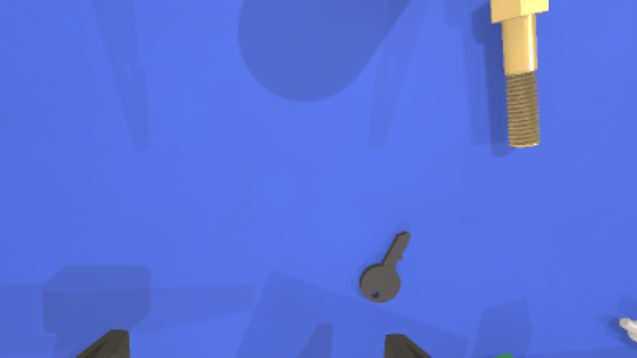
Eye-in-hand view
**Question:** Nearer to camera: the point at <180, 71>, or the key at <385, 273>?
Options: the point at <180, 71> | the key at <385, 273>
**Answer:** the point at <180, 71>

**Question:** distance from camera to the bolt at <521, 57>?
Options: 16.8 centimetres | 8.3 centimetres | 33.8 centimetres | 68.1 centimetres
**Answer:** 16.8 centimetres

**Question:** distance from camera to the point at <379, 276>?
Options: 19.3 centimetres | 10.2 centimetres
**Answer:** 19.3 centimetres

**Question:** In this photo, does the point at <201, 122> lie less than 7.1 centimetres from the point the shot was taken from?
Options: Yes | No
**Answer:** No

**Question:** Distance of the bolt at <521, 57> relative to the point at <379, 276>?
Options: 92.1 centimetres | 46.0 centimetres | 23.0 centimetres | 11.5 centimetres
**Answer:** 11.5 centimetres

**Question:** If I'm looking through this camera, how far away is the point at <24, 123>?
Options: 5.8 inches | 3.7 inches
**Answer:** 5.8 inches

